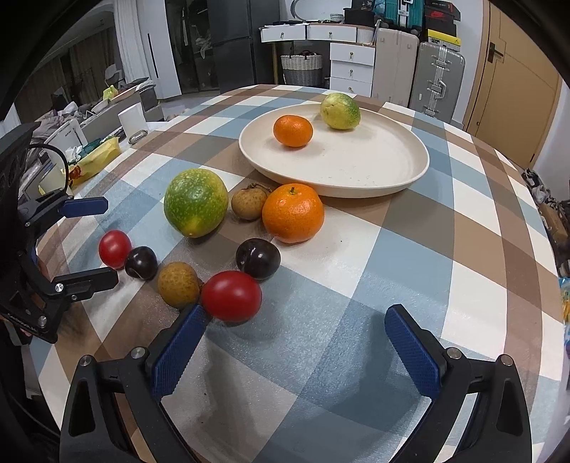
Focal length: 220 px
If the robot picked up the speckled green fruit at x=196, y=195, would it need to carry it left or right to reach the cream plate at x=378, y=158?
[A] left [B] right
B
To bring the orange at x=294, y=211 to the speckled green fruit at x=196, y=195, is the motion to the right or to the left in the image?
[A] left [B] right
A
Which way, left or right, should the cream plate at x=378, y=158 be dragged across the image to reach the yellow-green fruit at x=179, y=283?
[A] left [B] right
A
